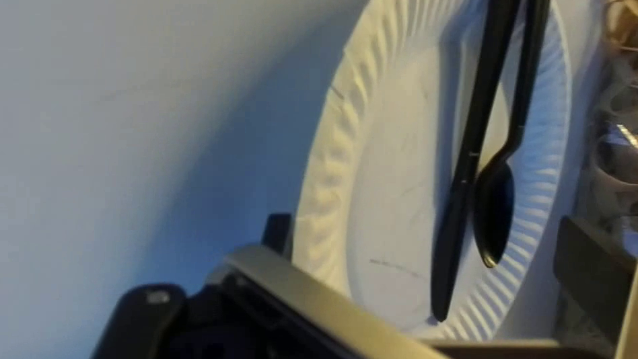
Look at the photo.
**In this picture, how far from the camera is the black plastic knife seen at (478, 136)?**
The black plastic knife seen at (478, 136) appears at a camera distance of 22.2 centimetres.

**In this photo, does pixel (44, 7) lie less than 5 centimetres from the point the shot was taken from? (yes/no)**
No

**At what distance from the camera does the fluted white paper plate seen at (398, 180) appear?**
The distance from the camera to the fluted white paper plate seen at (398, 180) comes out to 20.6 centimetres.

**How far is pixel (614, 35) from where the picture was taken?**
From where the picture was taken, pixel (614, 35) is about 33.9 centimetres away.

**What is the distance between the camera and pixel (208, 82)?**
From where the picture was taken, pixel (208, 82) is about 13.6 centimetres away.

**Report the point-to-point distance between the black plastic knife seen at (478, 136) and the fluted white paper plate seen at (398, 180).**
The estimated distance from the fluted white paper plate seen at (398, 180) to the black plastic knife seen at (478, 136) is 4.7 centimetres.

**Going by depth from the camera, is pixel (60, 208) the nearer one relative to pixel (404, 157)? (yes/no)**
Yes

